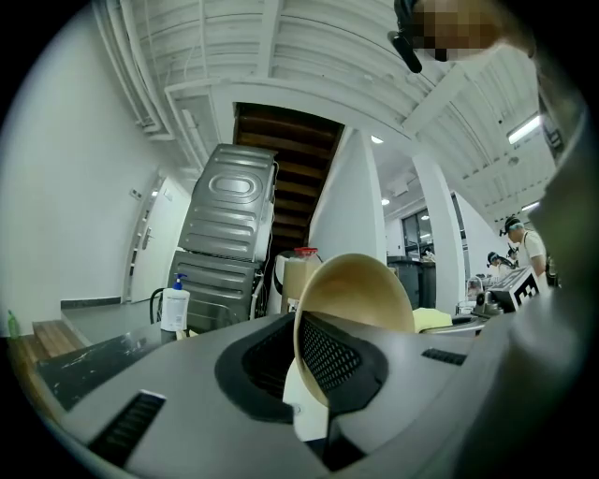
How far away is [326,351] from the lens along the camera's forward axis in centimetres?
7.1

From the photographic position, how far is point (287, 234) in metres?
2.33

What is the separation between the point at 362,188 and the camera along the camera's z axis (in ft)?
3.79

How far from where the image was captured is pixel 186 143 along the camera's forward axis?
4.513 ft

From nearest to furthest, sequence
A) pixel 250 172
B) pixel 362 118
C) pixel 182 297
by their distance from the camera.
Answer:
pixel 182 297
pixel 250 172
pixel 362 118

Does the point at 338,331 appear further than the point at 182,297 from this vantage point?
No

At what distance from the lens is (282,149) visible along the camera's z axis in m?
1.50

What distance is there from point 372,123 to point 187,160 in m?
2.63

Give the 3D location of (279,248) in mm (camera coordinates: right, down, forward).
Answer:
(-352, 154, 2420)

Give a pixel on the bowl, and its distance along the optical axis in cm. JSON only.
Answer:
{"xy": [354, 291], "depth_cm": 13.4}

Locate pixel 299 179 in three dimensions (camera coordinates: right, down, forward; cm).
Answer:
(0.3, -80.5, 179.5)

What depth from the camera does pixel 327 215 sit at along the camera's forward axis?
6.186 feet

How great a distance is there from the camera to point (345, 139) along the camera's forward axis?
4.895ft

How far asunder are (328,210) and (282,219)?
722 mm

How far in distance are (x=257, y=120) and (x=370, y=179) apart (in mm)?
1320

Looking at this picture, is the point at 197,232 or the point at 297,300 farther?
the point at 197,232

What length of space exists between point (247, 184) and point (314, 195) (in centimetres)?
121.5

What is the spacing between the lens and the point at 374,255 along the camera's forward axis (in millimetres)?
919
